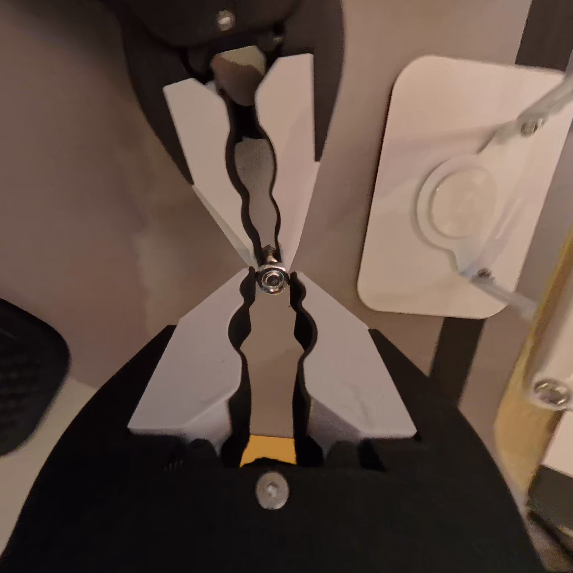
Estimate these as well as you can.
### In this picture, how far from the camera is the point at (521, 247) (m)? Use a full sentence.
Seen from the camera, the point at (521, 247) lies at a depth of 0.297 m.

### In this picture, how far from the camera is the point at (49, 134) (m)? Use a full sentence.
Seen from the camera, the point at (49, 134) lies at a depth of 0.237 m.

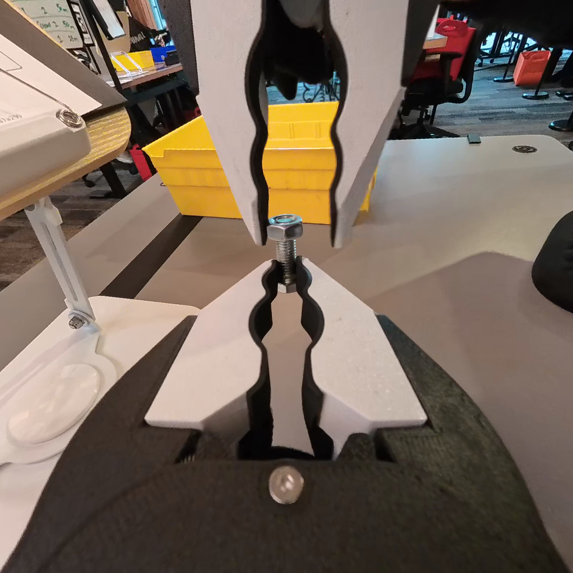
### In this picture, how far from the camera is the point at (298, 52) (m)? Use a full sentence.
Seen from the camera, the point at (298, 52) lies at a depth of 0.136 m.

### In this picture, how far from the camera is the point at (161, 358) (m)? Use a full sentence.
Seen from the camera, the point at (161, 358) lies at a depth of 0.079 m.

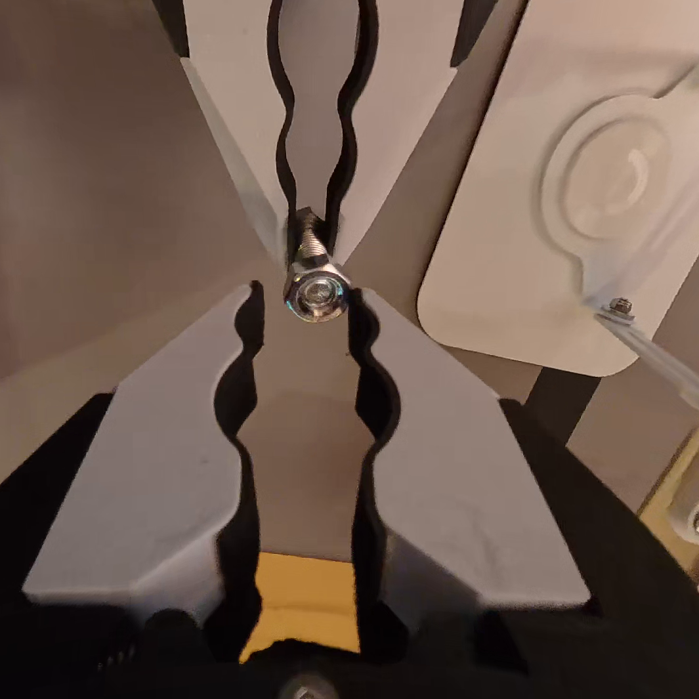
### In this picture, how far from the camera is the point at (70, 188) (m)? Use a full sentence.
Seen from the camera, the point at (70, 188) lies at a depth of 0.238 m.

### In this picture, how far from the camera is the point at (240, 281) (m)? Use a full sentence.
Seen from the camera, the point at (240, 281) lies at a depth of 0.278 m.

